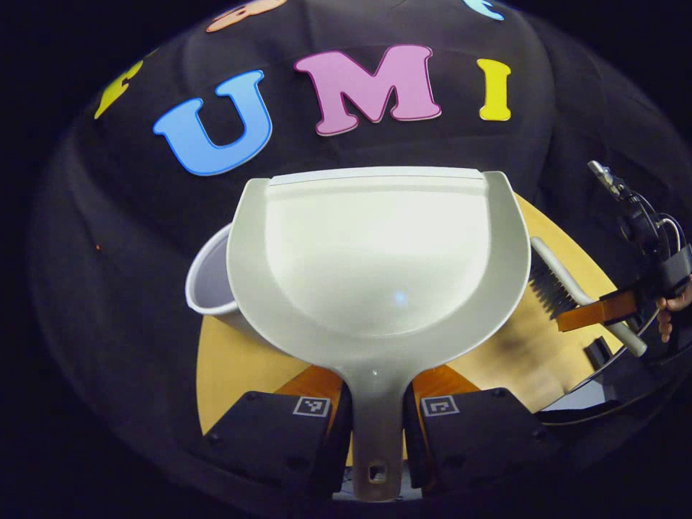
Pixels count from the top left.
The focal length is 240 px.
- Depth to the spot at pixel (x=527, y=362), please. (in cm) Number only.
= 23.7
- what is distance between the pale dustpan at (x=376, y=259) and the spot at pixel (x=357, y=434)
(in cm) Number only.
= 12.0
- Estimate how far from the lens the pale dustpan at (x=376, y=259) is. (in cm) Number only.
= 15.3
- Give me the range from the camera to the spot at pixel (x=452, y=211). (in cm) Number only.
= 14.7
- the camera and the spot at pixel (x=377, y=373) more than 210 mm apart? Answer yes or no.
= no
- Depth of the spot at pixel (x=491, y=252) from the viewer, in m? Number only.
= 0.137
